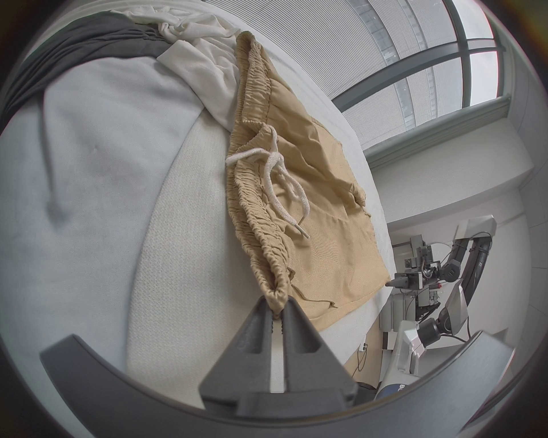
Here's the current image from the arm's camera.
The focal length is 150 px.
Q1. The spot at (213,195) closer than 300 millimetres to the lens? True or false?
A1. True.

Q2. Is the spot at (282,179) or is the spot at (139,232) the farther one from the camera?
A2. The spot at (282,179), it's more distant.

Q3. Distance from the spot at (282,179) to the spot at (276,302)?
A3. Roughly 116 millimetres in a straight line.

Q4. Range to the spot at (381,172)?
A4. Around 1703 millimetres.

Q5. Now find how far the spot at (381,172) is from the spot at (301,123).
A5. approx 2186 millimetres

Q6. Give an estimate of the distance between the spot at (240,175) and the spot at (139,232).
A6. They're about 87 millimetres apart.

